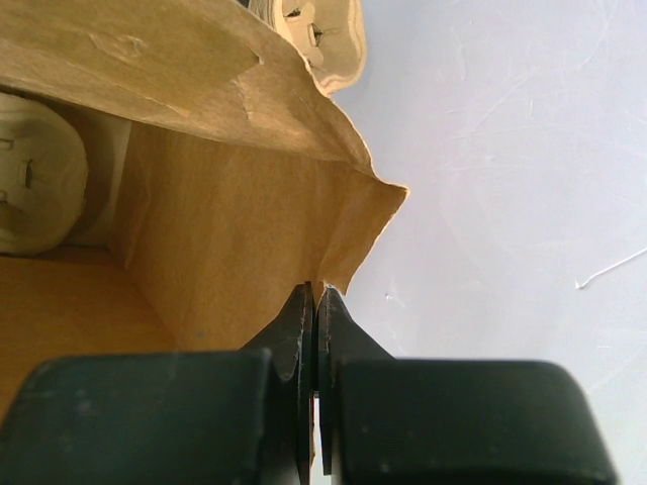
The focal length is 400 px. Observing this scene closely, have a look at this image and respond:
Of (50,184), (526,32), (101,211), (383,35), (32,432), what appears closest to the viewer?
(32,432)

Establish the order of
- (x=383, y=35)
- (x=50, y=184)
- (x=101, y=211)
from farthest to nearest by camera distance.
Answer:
(x=383, y=35)
(x=101, y=211)
(x=50, y=184)

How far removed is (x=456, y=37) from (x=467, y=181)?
143 mm

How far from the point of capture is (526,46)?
1.102 feet

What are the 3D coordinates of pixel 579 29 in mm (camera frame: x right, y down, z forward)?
(201, -168, 309)

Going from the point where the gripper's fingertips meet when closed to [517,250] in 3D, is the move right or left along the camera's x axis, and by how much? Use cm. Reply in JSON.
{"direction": "right", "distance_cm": 16.6}

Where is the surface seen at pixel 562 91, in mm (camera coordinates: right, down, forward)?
(191, -121, 315)

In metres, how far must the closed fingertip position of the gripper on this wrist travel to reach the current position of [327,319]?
0.048

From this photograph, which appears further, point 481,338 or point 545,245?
point 481,338

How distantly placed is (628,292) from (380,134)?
27.1 centimetres

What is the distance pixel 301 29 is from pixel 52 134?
24.1 cm

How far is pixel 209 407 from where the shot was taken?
0.032 meters

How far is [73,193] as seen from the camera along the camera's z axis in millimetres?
289

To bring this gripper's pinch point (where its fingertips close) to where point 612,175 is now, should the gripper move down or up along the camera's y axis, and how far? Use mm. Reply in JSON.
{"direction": "up", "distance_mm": 67}

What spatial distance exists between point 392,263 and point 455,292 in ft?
0.249

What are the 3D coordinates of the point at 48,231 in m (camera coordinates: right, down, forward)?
(-0.202, -0.007, 0.286)

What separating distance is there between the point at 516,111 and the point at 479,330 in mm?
194

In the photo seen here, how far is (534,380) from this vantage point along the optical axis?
33mm

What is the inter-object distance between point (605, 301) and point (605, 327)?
0.76 inches

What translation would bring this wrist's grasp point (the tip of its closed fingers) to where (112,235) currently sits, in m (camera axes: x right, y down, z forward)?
(-0.168, -0.023, 0.166)

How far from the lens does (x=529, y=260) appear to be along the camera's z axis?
32.6 centimetres

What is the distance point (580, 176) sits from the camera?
0.995 feet

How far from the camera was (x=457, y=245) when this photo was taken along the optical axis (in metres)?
0.371

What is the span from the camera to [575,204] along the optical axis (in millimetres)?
305

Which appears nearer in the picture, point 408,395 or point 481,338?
point 408,395

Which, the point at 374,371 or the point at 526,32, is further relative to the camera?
the point at 526,32

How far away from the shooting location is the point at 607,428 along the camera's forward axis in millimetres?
284
